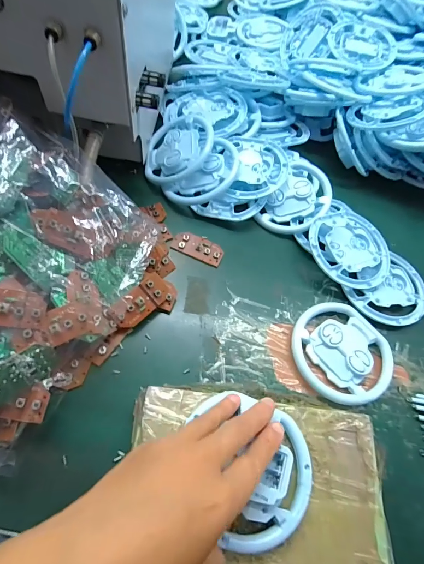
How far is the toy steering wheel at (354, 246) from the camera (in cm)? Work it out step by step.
Endpoints: (309, 249), (388, 249)
Physical size ≈ 9.5 cm
Size in pixels = 388 - 309 = 79 px
Focal length ≈ 310 px
Depth = focal length · physical size / size in pixels = 310 · 9.5 / 79 = 37.3 cm
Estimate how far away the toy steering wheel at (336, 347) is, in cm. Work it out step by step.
Endpoints: (342, 303), (342, 405)
Physical size ≈ 10.7 cm
Size in pixels = 405 - 303 = 102 px
Depth = focal length · physical size / size in pixels = 310 · 10.7 / 102 = 32.5 cm
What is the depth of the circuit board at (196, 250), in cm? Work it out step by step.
Endpoints: (173, 237), (222, 258)
Physical size ≈ 6.2 cm
Size in pixels = √((222 - 173)² + (258 - 237)²) = 53 px
Depth = focal length · physical size / size in pixels = 310 · 6.2 / 53 = 36.3 cm
